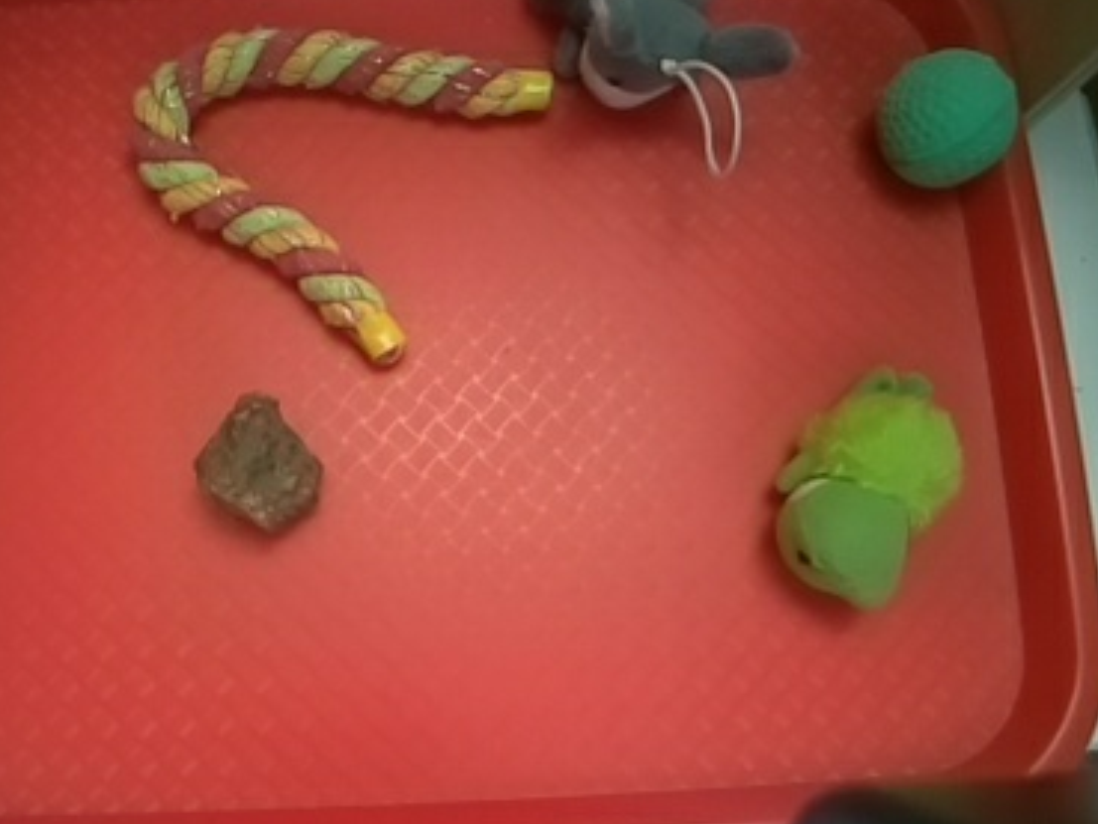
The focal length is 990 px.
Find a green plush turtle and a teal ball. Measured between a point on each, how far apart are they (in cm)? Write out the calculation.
Green plush turtle: pixel (870, 483), depth ≈ 27.2 cm
Teal ball: pixel (947, 114), depth ≈ 28.6 cm
Difference in the image plane ≈ 11.7 cm
Depth difference = 28.6 - 27.2 = 1.4 cm
Total distance = √(difference in the image plane² + depth difference²) = √(11.7² + 1.4²) = 11.8 cm
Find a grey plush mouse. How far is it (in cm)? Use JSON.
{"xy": [653, 25], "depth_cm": 27.4}
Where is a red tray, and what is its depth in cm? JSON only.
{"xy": [40, 703], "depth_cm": 28.8}
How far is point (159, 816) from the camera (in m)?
0.28
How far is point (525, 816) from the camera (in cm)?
28.1
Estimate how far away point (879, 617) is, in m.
0.29
